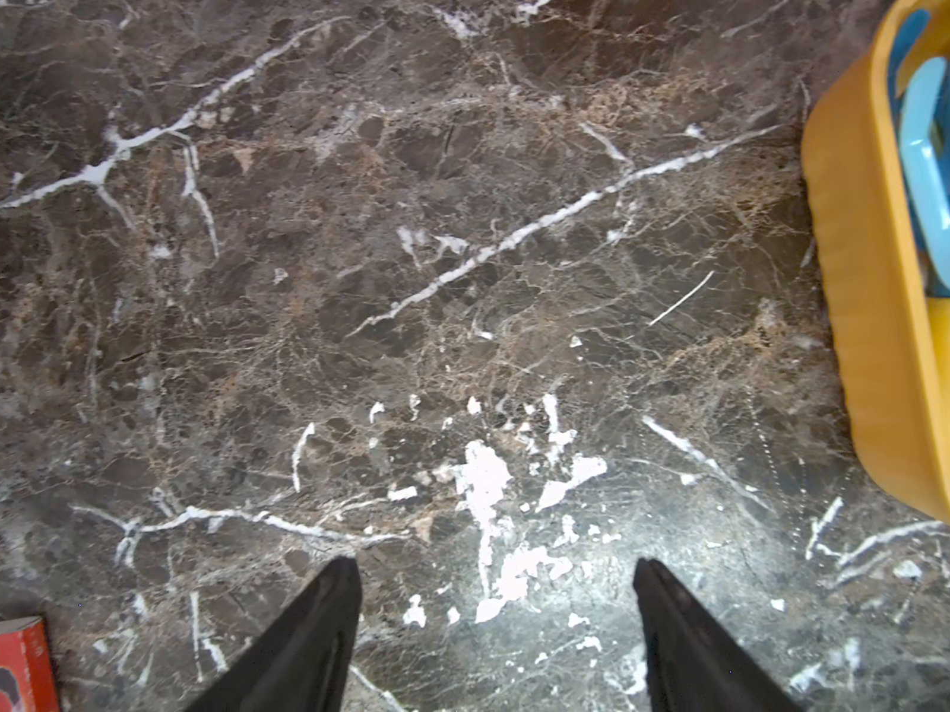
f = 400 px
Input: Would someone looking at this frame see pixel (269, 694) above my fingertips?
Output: no
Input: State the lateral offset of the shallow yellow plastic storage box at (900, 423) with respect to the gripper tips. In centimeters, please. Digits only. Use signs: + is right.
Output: 17.8
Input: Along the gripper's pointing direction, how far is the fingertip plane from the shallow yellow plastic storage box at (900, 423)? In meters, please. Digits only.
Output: 0.080
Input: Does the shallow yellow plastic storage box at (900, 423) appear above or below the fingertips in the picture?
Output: above
